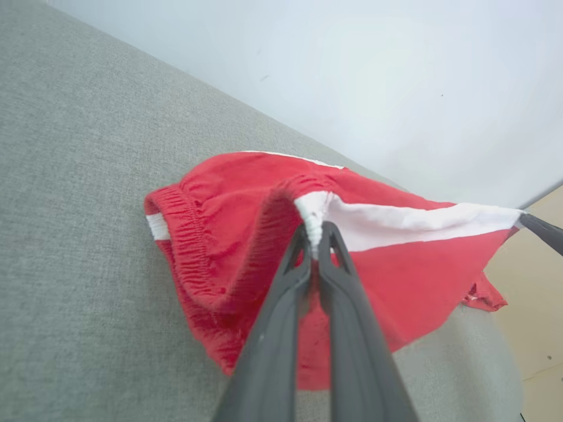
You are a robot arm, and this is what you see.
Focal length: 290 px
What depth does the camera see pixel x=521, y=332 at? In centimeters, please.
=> The depth is 95.5 centimeters.
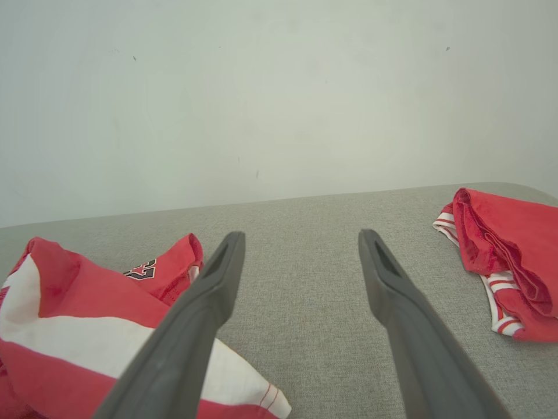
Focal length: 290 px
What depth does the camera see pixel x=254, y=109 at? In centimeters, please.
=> The depth is 57.9 centimeters.
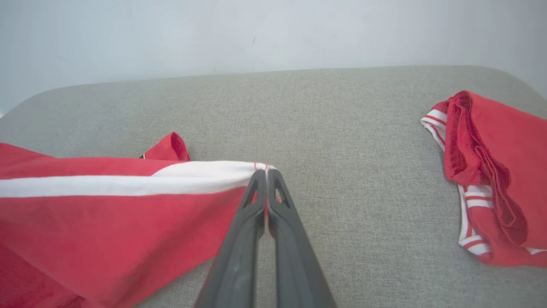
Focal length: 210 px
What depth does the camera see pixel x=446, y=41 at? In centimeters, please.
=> The depth is 43.2 centimeters.
